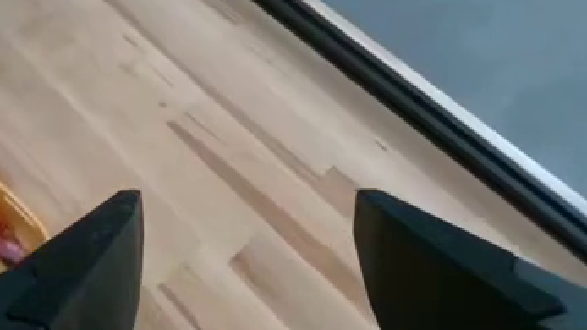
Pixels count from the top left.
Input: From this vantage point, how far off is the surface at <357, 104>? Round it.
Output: The camera is 47 cm from the surface at <357, 104>.
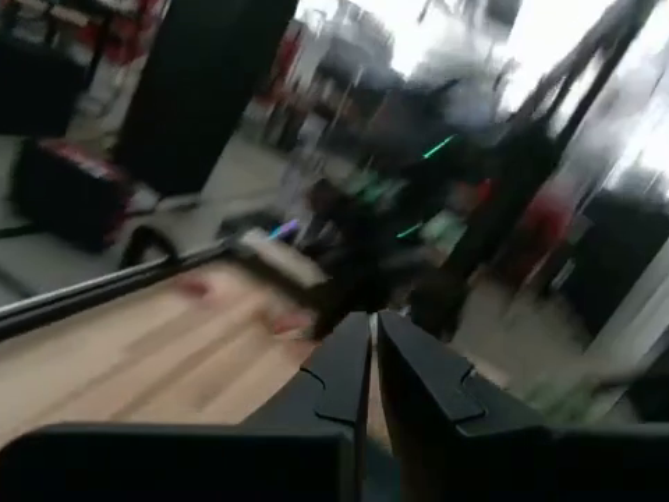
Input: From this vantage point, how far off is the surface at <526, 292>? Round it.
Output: The camera is 472 cm from the surface at <526, 292>.
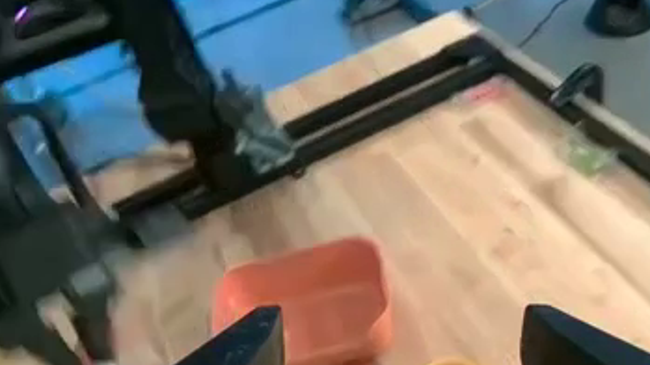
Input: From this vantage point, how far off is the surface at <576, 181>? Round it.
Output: The camera is 62 cm from the surface at <576, 181>.
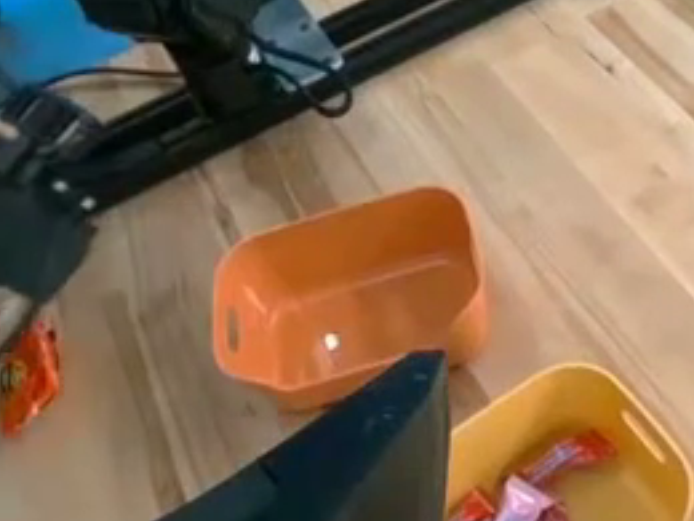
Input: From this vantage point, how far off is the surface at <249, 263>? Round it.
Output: The camera is 56 cm from the surface at <249, 263>.
